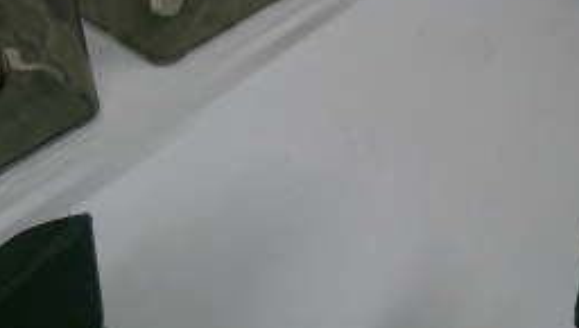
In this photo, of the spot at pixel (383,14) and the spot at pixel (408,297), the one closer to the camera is the spot at pixel (408,297).
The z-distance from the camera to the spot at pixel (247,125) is 21 centimetres.
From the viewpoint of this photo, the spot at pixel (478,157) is 21 centimetres away.
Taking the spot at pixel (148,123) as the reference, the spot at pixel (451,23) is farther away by 8 centimetres.
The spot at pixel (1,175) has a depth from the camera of 18 centimetres.
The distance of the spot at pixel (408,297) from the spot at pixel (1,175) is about 15 centimetres.
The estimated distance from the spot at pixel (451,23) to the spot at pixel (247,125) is 15 centimetres.
